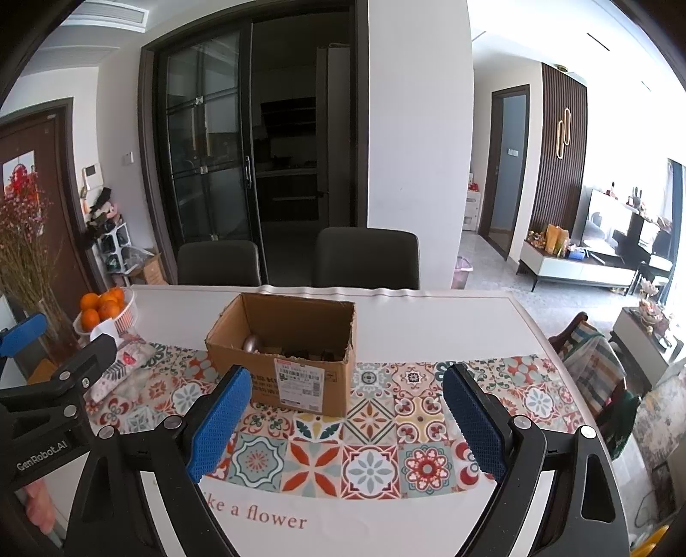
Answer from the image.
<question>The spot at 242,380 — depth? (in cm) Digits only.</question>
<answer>10.4</answer>
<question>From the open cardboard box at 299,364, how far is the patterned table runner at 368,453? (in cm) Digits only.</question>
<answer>18.9</answer>
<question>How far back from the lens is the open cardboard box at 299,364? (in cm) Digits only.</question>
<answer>35.7</answer>
